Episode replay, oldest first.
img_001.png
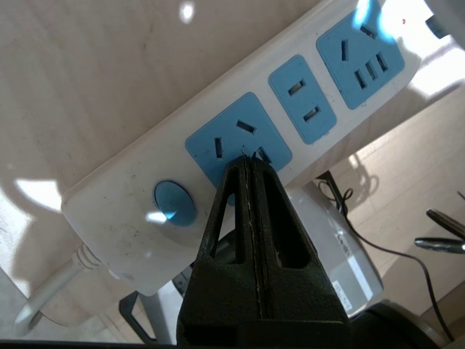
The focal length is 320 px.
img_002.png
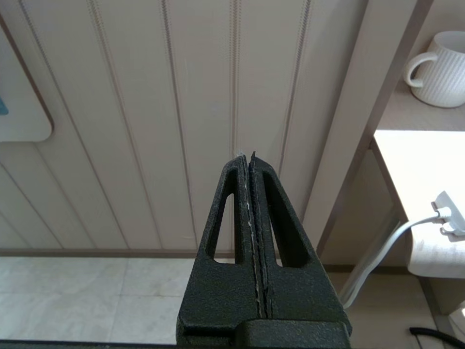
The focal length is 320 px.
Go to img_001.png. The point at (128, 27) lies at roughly 14.7 centimeters from the camera.
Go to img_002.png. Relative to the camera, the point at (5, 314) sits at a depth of 111.2 centimeters.
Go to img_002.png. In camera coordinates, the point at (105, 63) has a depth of 60.0 centimeters.
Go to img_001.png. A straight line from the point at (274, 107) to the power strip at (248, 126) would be 1.6 centimeters long.
